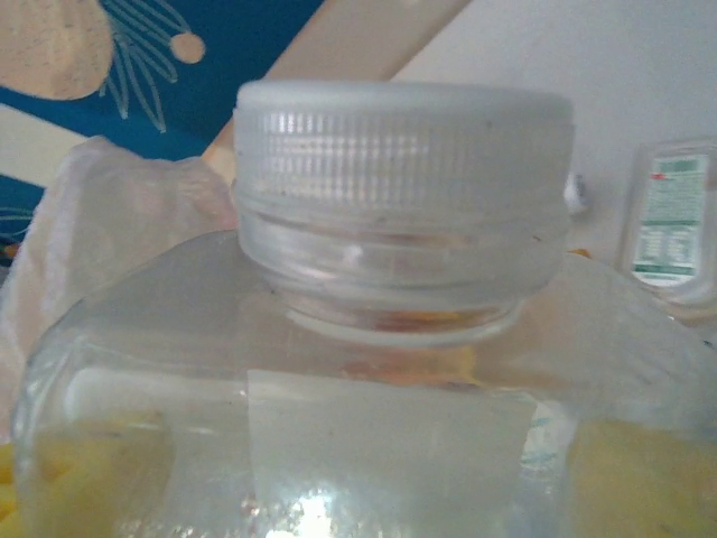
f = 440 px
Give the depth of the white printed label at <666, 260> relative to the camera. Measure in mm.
244
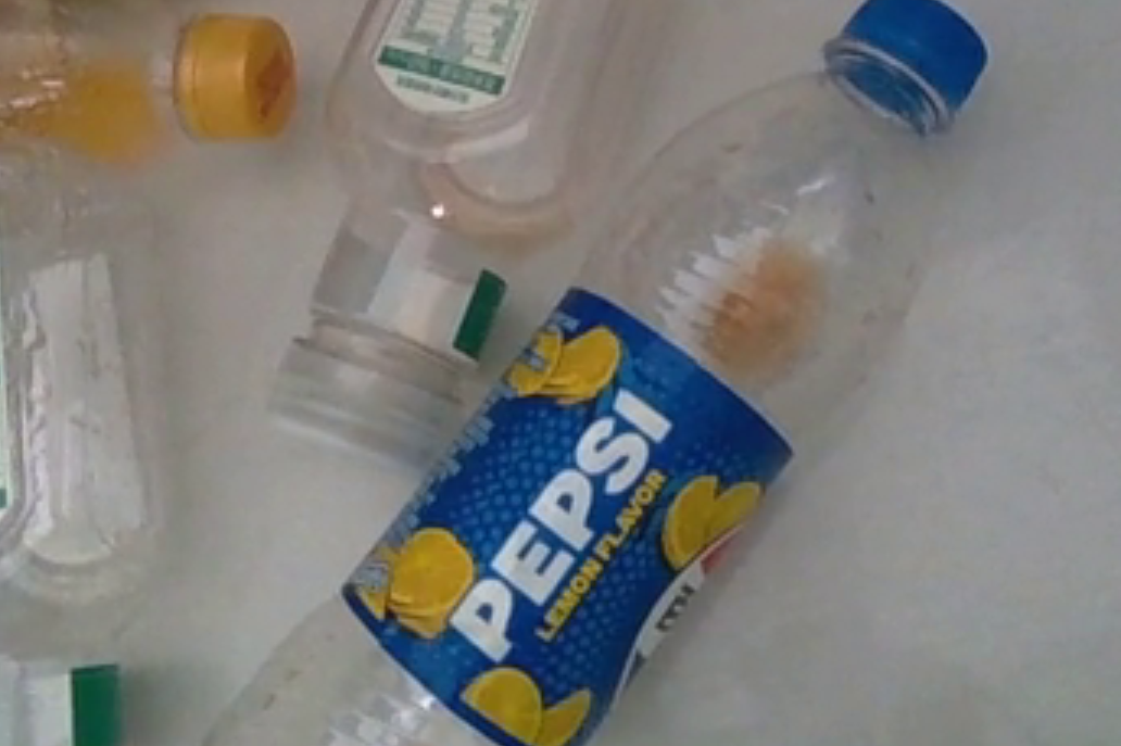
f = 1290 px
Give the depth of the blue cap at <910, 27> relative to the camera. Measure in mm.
268
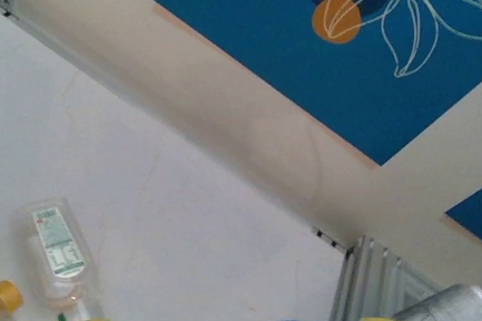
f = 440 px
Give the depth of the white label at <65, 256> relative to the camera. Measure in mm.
426
